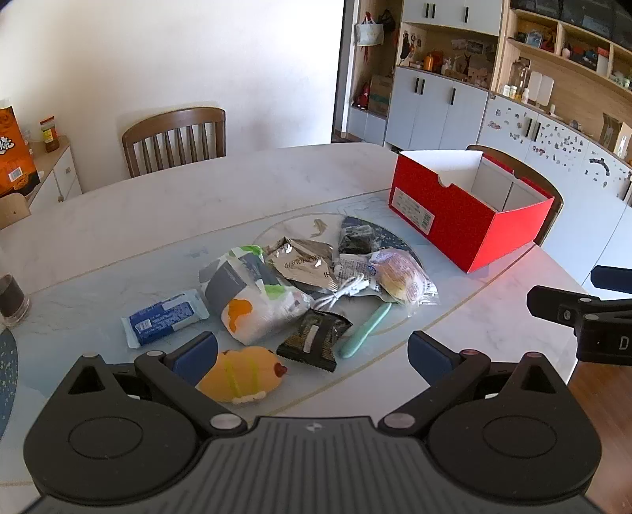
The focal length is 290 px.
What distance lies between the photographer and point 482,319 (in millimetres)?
319

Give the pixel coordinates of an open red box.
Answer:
[454, 222]

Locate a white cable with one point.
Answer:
(348, 291)

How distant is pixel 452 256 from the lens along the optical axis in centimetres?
40.4

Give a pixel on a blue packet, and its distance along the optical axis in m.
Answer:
(166, 322), 0.276 m

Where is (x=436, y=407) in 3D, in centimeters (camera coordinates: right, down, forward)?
(3.0, 3.5, 6.4)

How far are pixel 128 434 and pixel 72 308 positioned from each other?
351 mm

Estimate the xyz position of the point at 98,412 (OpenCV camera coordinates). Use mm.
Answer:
(-54, 36, 51)

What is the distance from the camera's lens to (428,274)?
14.75 inches

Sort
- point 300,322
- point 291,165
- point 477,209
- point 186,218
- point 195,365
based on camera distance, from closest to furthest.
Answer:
point 195,365 < point 300,322 < point 477,209 < point 186,218 < point 291,165

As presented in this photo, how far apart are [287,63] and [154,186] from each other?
1082 millimetres

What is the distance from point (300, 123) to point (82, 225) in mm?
1316

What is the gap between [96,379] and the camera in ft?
0.230

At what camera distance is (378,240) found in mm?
418

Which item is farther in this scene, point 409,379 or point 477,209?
point 477,209

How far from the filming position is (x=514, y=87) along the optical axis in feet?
4.941

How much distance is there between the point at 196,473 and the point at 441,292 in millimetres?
356

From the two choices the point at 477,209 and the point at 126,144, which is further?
the point at 126,144

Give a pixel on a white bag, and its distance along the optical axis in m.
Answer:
[261,316], 0.269 m

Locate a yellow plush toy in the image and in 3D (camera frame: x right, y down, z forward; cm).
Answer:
[241, 374], at (-6.0, 8.5, 21.8)

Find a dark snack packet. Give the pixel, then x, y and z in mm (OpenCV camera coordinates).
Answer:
[314,340], at (-2, 67, 260)

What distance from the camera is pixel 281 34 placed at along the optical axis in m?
1.057

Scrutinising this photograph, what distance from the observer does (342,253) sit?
1.268 ft
